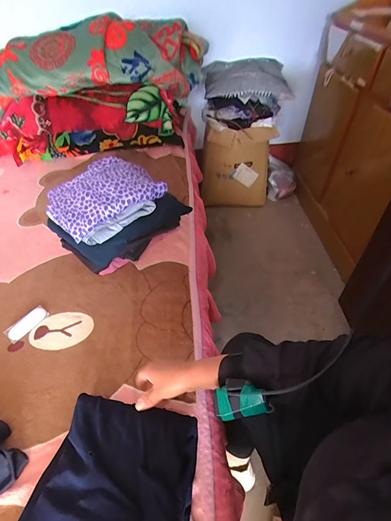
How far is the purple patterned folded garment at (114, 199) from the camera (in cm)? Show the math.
Edges: (59, 226), (145, 170)
Real size ≈ 25.9 cm
Size in the image = √((145 - 59)² + (226 - 170)²) = 103 px
Focal length ≈ 290 px
Depth = focal length × real size / size in the image = 290 × 25.9 / 103 = 72.9 cm
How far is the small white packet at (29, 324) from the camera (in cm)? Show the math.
Edges: (8, 338), (46, 309)
Real size ≈ 11.1 cm
Size in the image = √((46 - 8)² + (338 - 309)²) = 48 px
Depth = focal length × real size / size in the image = 290 × 11.1 / 48 = 67.1 cm
